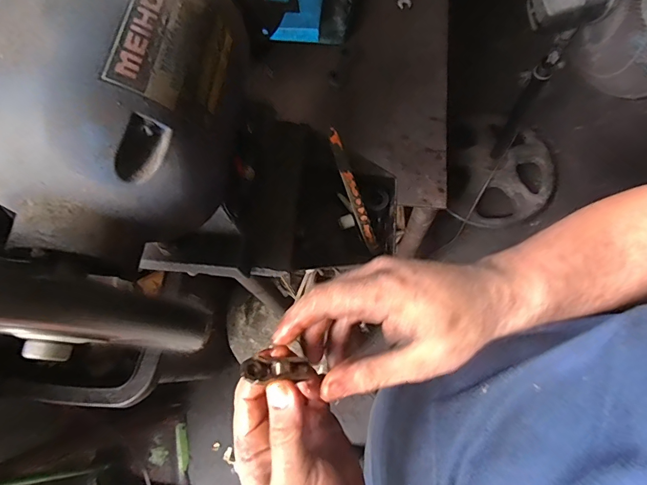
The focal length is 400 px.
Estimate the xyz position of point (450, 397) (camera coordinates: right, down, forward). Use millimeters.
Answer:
(96, 116, 301)

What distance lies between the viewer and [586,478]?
0.203 m

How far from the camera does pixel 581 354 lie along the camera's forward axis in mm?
266

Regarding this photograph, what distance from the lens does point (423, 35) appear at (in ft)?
2.544

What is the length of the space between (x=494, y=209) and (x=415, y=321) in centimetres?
138.7

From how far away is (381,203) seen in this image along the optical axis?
0.444 m

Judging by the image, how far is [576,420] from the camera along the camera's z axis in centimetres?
23.9

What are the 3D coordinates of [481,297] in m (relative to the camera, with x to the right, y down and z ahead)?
(0.101, 0.035, 0.251)

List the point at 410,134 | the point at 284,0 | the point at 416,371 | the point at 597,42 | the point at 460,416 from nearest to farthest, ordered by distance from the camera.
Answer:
the point at 416,371 → the point at 460,416 → the point at 284,0 → the point at 410,134 → the point at 597,42

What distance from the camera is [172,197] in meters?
0.223

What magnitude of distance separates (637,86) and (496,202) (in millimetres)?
667

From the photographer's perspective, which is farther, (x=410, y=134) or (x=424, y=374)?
(x=410, y=134)

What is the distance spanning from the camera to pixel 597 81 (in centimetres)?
91.4

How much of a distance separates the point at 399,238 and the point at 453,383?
24.85 inches

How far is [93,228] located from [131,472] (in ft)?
4.575

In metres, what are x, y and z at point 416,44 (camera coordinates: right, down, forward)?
(0.183, -0.387, 0.772)

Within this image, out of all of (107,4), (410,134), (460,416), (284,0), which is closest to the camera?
(107,4)

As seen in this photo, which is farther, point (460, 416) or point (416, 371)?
point (460, 416)

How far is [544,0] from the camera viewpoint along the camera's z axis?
0.798 meters

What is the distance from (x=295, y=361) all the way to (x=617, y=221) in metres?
0.260

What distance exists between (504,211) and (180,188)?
4.844 feet

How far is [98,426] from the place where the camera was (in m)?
1.265

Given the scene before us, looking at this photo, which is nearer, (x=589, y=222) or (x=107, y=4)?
(x=107, y=4)
